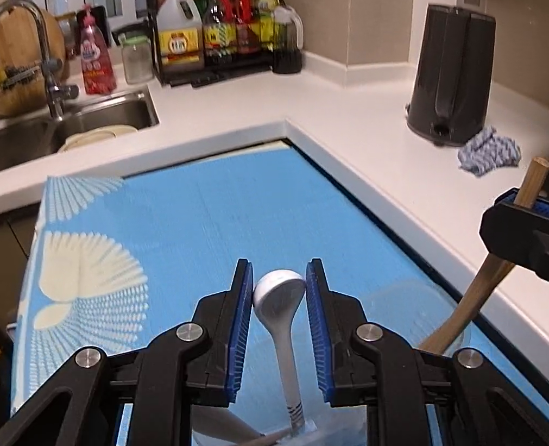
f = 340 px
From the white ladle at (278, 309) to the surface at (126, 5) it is 1.186m.
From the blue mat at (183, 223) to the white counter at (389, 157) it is 0.331m.
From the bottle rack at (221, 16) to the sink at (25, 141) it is 0.666m.
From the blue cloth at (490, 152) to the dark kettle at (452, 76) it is 0.145m.
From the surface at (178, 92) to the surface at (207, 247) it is 0.553m.
